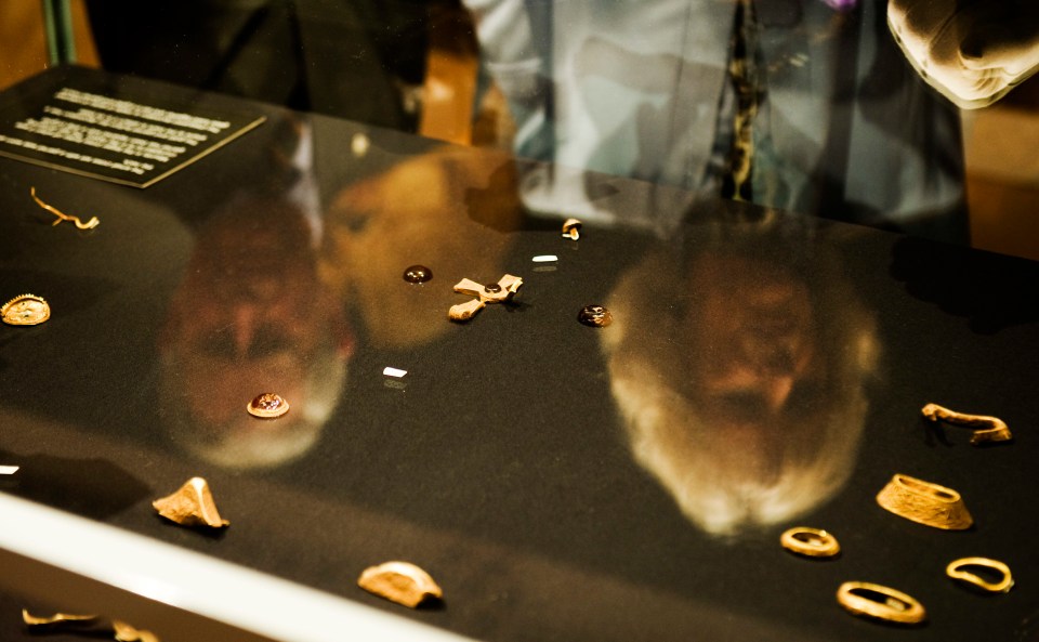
Question: Looking at this photo, is the point at (574, 545) or the point at (470, 133) farther from where the picture was taken?
a: the point at (470, 133) b: the point at (574, 545)
Answer: a

Question: Looking at this photo, is the point at (528, 493) or the point at (146, 205) farther from where the picture was taken?
a: the point at (146, 205) b: the point at (528, 493)
Answer: a

Question: Give the 3D distance separating the gold clasp at (965, 419) and the point at (470, 133).
a: 23.3 cm b: 6.4 cm c: 44.4 cm d: 12.3 cm
Answer: a

Question: Could you estimate how far the gold clasp at (965, 419) is from the camera?
a: 11.8 cm b: 42.5 cm c: 27.7 cm d: 18.1 cm
Answer: b

